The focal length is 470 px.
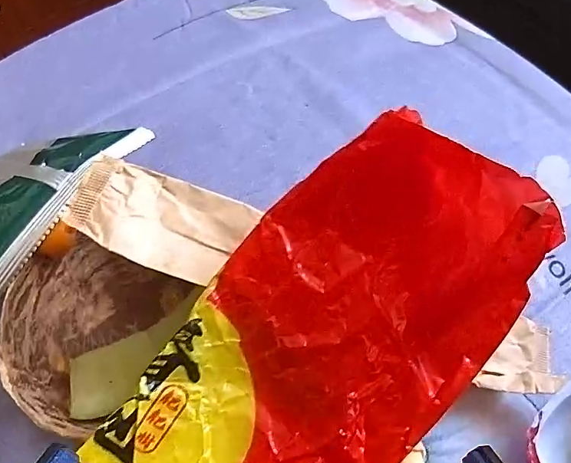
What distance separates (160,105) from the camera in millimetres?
280

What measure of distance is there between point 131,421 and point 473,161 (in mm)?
124

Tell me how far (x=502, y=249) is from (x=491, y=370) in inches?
2.89

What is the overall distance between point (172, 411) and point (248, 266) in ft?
0.16

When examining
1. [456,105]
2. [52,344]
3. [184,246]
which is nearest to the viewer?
[184,246]

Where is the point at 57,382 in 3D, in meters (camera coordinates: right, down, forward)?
(-0.092, 0.057, 0.165)

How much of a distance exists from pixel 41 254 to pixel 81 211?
2.00 inches

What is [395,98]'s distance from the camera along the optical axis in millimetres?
277

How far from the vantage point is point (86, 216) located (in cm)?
14.5

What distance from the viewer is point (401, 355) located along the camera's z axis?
0.409 ft

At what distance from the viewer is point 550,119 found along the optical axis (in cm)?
27.0

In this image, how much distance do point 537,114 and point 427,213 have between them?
206 mm

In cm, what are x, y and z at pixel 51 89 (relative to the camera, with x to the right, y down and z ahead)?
(-16.8, -11.1, 30.6)

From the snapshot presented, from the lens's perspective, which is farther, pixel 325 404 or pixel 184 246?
pixel 184 246

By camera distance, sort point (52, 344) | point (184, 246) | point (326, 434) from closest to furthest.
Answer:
1. point (326, 434)
2. point (184, 246)
3. point (52, 344)

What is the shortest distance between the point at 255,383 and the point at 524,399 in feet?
0.38

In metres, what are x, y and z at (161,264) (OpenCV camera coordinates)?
(-0.039, 0.010, 0.145)

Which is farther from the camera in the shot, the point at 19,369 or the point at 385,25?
the point at 385,25

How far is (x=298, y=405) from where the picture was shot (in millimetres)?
128

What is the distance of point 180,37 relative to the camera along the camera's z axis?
330 millimetres

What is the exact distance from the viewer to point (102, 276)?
7.71 inches

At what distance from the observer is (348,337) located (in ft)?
0.42

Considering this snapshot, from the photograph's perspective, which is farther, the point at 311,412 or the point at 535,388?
the point at 535,388
